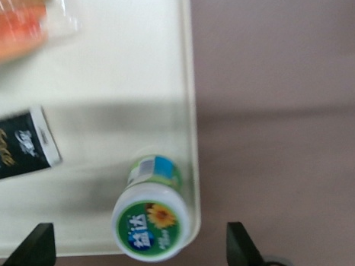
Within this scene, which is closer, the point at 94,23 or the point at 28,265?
the point at 28,265

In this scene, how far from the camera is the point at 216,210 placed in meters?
0.293

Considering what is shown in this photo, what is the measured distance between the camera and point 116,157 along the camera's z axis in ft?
0.899

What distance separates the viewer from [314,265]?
0.313 metres

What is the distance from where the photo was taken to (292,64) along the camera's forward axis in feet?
0.839

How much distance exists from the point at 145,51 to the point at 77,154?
0.115 metres

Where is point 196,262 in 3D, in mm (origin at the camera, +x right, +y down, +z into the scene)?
(19, 134, 309)

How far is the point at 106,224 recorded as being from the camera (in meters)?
0.293

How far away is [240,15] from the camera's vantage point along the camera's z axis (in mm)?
244

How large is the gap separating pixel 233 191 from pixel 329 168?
0.301 ft

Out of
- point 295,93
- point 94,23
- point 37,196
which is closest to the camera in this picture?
point 94,23

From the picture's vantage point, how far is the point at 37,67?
25.0 cm

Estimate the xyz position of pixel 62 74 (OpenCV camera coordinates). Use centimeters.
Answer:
(-10.2, -5.2, 25.2)

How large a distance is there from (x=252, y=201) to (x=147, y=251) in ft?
0.415

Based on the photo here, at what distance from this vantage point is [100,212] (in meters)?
0.289

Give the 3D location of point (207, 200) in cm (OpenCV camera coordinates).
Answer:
(2.9, 6.6, 29.0)

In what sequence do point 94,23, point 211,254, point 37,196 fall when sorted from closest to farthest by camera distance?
point 94,23
point 37,196
point 211,254

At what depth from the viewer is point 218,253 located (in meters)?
0.307

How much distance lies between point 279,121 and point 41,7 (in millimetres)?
223

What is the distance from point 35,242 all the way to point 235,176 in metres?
0.201

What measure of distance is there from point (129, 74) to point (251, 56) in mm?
106

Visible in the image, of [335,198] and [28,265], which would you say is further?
[335,198]

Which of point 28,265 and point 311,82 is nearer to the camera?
point 28,265
